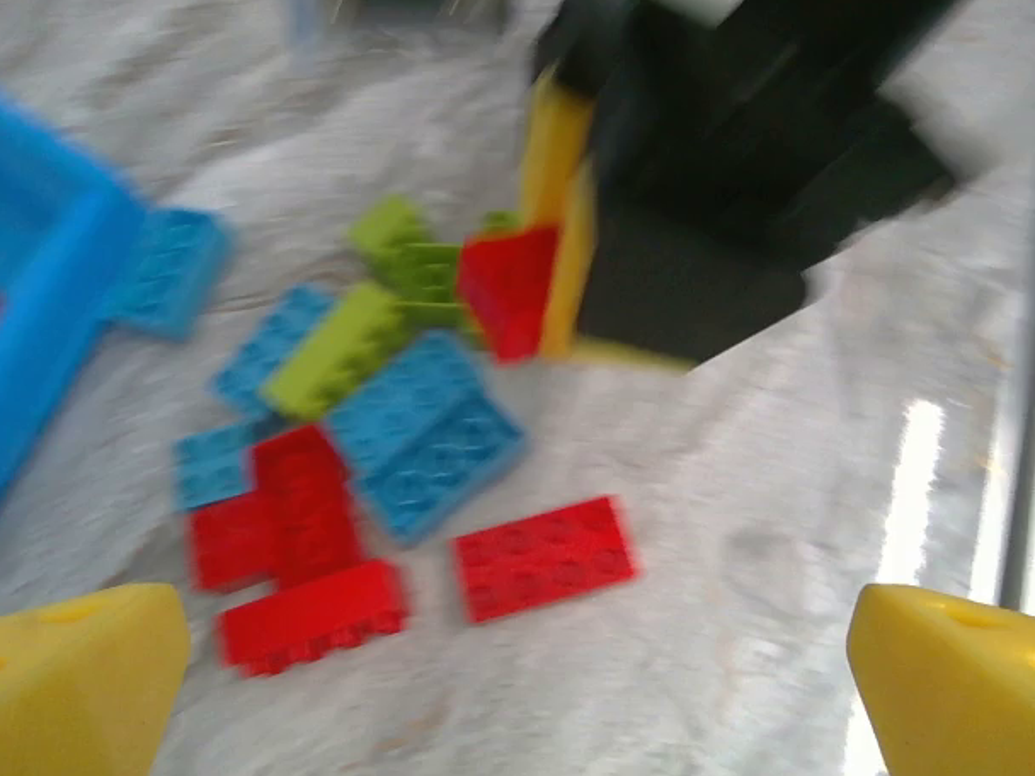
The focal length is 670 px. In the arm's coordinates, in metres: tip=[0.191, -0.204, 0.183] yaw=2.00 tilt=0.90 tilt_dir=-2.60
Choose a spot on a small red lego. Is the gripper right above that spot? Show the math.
Small red lego: pixel (521, 565)
Where the gripper would land: (583, 662)
Error right in the picture ≈ -0.020 m
Error up in the picture ≈ 0.032 m
Picture right, in the arm's axes = (cos(yaw), sin(yaw)) = (cos(2.00), sin(2.00)) = (-0.416, 0.909)
Picture up, in the arm's axes = (-sin(yaw), cos(yaw)) = (-0.909, -0.416)
Move = error right · picture right + error up · picture up = -0.020 · (-0.416, 0.909) + 0.032 · (-0.909, -0.416) = (-0.021, -0.031) m
Target = tip + move = (0.191, -0.204) + (-0.021, -0.031) = (0.170, -0.235) m
Length of the move = √((-0.021)² + (-0.031)²) = 0.037 m
Lined up (within 0.02 m)? 0.037 ≥ 0.02, so no
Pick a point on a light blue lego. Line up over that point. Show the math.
Light blue lego: pixel (305, 303)
Where the gripper would land: (583, 662)
Error right in the picture ≈ -0.117 m
Error up in the picture ≈ 0.149 m
Picture right, in the arm's axes = (cos(yaw), sin(yaw)) = (cos(2.00), sin(2.00)) = (-0.416, 0.909)
Picture up, in the arm's axes = (-sin(yaw), cos(yaw)) = (-0.909, -0.416)
Move = error right · picture right + error up · picture up = -0.117 · (-0.416, 0.909) + 0.149 · (-0.909, -0.416) = (-0.087, -0.168) m
Target = tip + move = (0.191, -0.204) + (-0.087, -0.168) = (0.104, -0.372) m
Length of the move = √((-0.087)² + (-0.168)²) = 0.189 m
Already lined up (within 0.02 m)? 0.189 ≥ 0.02, so no
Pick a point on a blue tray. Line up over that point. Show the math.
Blue tray: pixel (22, 213)
Where the gripper would land: (583, 662)
Error right in the picture ≈ -0.278 m
Error up in the picture ≈ 0.214 m
Picture right, in the arm's axes = (cos(yaw), sin(yaw)) = (cos(2.00), sin(2.00)) = (-0.416, 0.909)
Picture up, in the arm's axes = (-sin(yaw), cos(yaw)) = (-0.909, -0.416)
Move = error right · picture right + error up · picture up = -0.278 · (-0.416, 0.909) + 0.214 · (-0.909, -0.416) = (-0.079, -0.342) m
Target = tip + move = (0.191, -0.204) + (-0.079, -0.342) = (0.112, -0.546) m
Length of the move = √((-0.079)² + (-0.342)²) = 0.351 m
Already lined up (within 0.02 m)? 0.351 ≥ 0.02, so no
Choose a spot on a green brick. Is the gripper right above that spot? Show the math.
Green brick: pixel (366, 327)
Where the gripper would land: (583, 662)
Error right in the picture ≈ -0.082 m
Error up in the picture ≈ 0.128 m
Picture right, in the arm's axes = (cos(yaw), sin(yaw)) = (cos(2.00), sin(2.00)) = (-0.416, 0.909)
Picture up, in the arm's axes = (-sin(yaw), cos(yaw)) = (-0.909, -0.416)
Move = error right · picture right + error up · picture up = -0.082 · (-0.416, 0.909) + 0.128 · (-0.909, -0.416) = (-0.082, -0.128) m
Target = tip + move = (0.191, -0.204) + (-0.082, -0.128) = (0.109, -0.332) m
Length of the move = √((-0.082)² + (-0.128)²) = 0.152 m
Lined up (within 0.02 m)? 0.152 ≥ 0.02, so no
